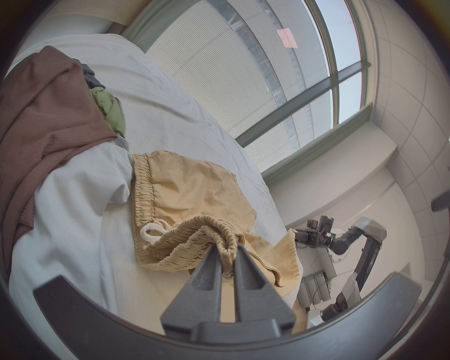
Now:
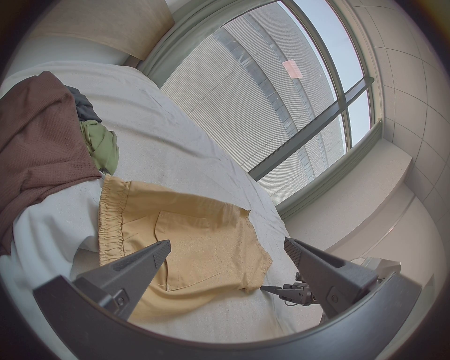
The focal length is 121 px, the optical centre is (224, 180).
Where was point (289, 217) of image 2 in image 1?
[273, 184]
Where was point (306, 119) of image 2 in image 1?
[296, 90]
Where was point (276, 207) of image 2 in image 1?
[261, 173]
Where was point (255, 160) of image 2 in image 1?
[242, 127]
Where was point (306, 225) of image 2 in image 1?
[288, 192]
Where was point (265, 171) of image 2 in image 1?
[251, 138]
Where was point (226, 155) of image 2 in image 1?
[214, 121]
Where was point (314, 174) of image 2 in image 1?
[299, 145]
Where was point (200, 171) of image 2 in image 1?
[194, 135]
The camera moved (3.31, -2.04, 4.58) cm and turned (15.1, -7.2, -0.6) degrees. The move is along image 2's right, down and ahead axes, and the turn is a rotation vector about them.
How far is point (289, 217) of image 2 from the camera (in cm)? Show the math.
Same point in image 1: (273, 184)
Lens distortion: too large to triangulate
Depth by eye ≈ 185.7 cm
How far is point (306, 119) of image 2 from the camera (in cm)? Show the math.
Same point in image 1: (296, 90)
Lens distortion: too large to triangulate
Depth by eye ≈ 120.5 cm
